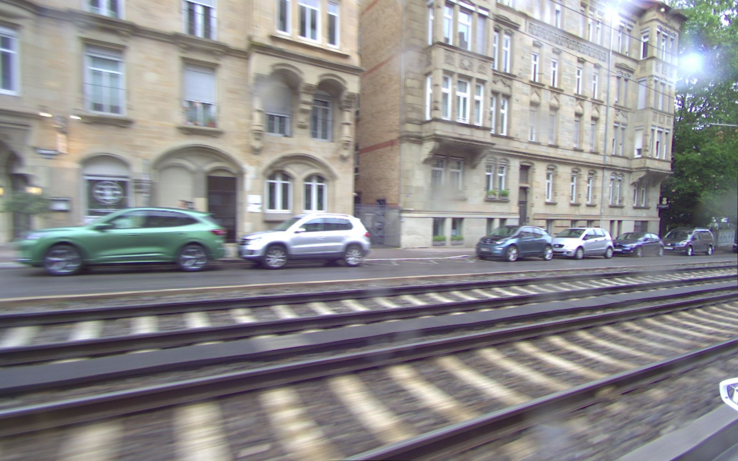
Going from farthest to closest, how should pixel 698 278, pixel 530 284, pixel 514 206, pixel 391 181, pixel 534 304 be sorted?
pixel 514 206
pixel 391 181
pixel 698 278
pixel 530 284
pixel 534 304

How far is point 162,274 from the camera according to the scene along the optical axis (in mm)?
9593

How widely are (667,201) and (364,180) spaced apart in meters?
29.7

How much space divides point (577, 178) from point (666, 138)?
10567 mm

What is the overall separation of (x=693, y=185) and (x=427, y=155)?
26.2 m

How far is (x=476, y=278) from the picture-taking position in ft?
31.3

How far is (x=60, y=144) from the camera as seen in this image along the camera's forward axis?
1206cm

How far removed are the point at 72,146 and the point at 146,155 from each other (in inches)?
81.0

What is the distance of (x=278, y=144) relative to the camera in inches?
617

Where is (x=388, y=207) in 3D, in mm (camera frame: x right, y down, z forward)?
(865, -1306, 20107)

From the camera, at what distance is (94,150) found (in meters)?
12.6

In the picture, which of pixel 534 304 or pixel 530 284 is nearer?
pixel 534 304

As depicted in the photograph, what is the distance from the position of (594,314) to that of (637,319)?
1.06m

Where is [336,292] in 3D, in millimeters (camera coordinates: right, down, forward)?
(-671, 1061, 7093)

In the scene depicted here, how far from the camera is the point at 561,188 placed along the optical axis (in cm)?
2556

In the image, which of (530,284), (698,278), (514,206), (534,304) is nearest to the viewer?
(534,304)

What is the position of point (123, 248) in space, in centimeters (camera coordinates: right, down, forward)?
(-606, 35, 925)

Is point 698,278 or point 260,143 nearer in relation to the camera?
point 698,278

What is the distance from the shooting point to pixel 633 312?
21.9 ft

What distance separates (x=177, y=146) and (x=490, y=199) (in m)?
16.4

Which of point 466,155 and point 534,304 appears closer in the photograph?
point 534,304

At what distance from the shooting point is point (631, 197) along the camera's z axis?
3057 centimetres

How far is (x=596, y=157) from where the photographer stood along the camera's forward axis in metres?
27.4
